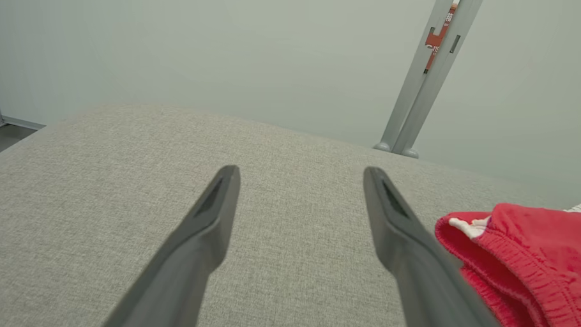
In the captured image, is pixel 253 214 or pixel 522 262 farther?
pixel 253 214

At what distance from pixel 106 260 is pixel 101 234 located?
0.024 m

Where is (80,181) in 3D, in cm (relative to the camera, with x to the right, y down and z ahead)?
(-17.9, 1.5, 26.3)

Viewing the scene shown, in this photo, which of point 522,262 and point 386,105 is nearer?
point 522,262

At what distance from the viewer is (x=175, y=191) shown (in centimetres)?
26.9

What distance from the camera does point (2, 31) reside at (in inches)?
27.05

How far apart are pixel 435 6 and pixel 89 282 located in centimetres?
65.8

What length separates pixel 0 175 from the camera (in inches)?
10.26

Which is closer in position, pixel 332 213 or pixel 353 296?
pixel 353 296

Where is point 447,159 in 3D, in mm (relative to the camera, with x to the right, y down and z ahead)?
(375, -9, 736)

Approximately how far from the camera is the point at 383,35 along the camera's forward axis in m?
0.606

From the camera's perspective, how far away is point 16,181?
0.254 meters

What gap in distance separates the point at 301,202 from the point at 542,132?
2.236 feet

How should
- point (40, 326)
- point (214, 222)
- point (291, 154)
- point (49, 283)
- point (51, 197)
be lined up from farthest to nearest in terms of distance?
point (291, 154)
point (51, 197)
point (49, 283)
point (40, 326)
point (214, 222)

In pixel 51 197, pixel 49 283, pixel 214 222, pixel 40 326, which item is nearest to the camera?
pixel 214 222

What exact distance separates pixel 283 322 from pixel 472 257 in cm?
13.4

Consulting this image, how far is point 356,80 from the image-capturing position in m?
0.659

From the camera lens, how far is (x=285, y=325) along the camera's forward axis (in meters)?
0.189

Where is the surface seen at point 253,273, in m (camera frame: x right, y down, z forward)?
(-0.025, 0.075, 0.214)

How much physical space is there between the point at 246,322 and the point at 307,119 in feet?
1.882

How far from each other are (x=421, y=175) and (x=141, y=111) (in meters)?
0.354

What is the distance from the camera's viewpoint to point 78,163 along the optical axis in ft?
0.931

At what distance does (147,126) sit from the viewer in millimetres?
357
